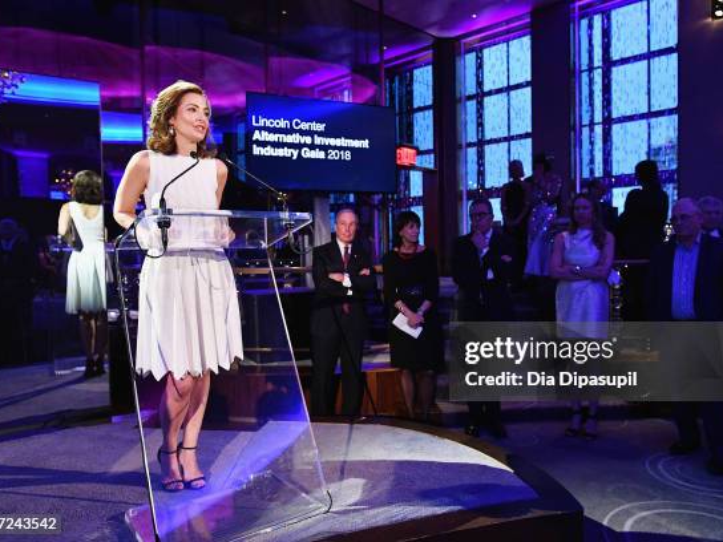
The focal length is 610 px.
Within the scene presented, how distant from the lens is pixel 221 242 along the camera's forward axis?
67.9 inches

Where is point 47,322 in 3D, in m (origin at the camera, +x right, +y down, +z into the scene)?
(-2.67, 0.43, 5.27)

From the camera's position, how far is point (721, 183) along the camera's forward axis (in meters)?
8.18

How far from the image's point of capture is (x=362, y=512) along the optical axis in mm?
1799

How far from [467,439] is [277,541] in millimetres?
1160

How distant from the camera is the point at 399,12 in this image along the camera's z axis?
1037 centimetres

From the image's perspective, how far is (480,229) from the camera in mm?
3730

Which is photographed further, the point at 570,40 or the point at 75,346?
the point at 570,40

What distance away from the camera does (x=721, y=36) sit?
8.07 meters

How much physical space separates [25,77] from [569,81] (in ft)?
25.3

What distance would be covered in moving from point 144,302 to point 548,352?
12.5 ft

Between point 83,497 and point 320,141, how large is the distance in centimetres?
536

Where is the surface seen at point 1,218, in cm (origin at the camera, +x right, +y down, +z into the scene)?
(-305, -45, 527)

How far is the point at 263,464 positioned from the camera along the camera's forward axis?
1.79m

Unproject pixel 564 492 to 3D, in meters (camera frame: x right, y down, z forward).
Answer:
(0.65, 0.71, 1.94)

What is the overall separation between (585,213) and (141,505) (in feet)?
9.75

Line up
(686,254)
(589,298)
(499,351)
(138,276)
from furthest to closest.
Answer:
(499,351)
(589,298)
(686,254)
(138,276)

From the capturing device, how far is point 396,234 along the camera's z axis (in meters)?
3.81

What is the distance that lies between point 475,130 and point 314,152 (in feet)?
19.1

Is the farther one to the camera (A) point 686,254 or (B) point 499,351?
(B) point 499,351

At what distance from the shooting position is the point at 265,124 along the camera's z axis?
647 cm

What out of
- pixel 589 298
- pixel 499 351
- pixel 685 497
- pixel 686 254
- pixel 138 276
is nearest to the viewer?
pixel 138 276

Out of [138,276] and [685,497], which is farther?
[685,497]
